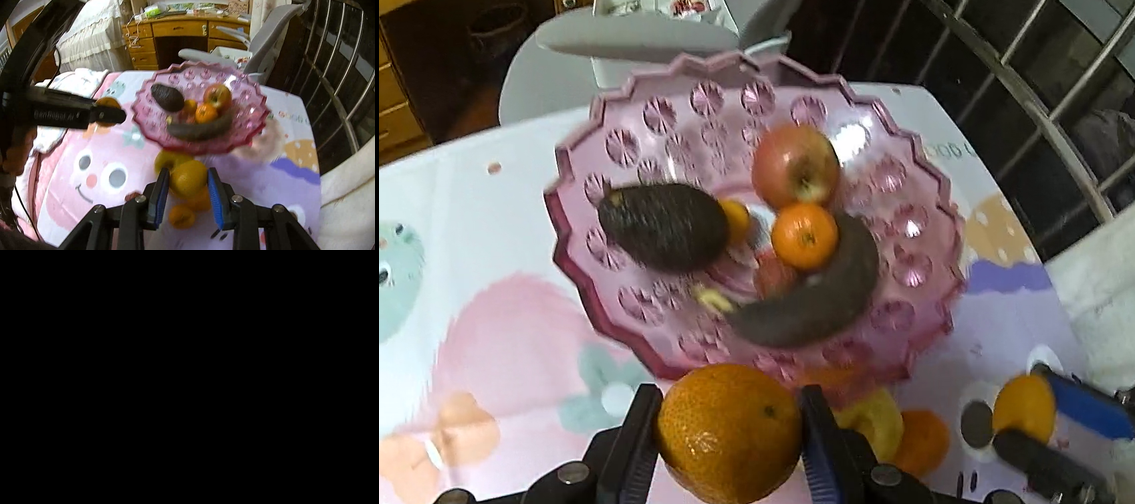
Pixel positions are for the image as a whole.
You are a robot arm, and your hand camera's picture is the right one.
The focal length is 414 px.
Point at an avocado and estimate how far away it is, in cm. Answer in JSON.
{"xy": [663, 227], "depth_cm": 22.1}
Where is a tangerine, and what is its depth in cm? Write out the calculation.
Location: (805, 235)
Opposite edges: (795, 269), (814, 203)
Span in pixels = sqrt((814 - 795)^2 + (269 - 203)^2) = 69 px
Real span ≈ 4.5 cm
Depth = focal length * real span / span in pixels = 414 * 4.5 / 69 = 27.0 cm
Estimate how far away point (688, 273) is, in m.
0.248
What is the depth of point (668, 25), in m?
0.391
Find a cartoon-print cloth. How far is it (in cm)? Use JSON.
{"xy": [492, 347], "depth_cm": 24.6}
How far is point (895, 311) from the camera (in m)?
0.247
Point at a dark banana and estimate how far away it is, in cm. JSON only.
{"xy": [812, 301], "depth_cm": 23.5}
